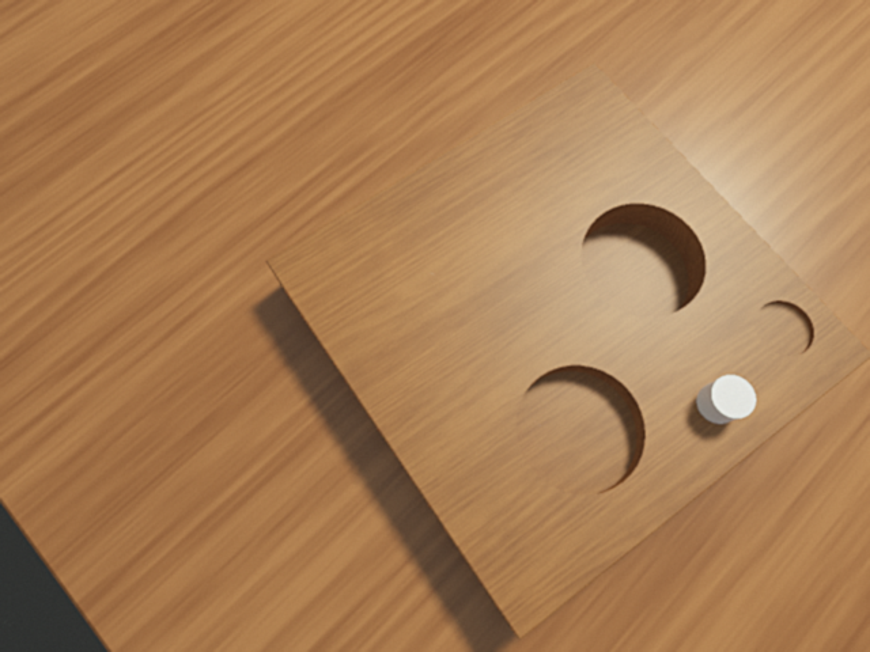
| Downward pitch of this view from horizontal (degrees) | 72 |
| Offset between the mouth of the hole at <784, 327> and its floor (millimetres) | 3 |
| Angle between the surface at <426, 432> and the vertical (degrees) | 90 |
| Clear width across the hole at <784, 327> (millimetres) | 24 |
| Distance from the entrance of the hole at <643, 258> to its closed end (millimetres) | 19 |
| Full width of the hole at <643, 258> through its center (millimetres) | 53 |
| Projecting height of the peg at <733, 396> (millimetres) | 14 |
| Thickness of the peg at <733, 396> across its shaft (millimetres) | 16 |
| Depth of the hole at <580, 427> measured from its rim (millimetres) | 11 |
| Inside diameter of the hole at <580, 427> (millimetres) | 51 |
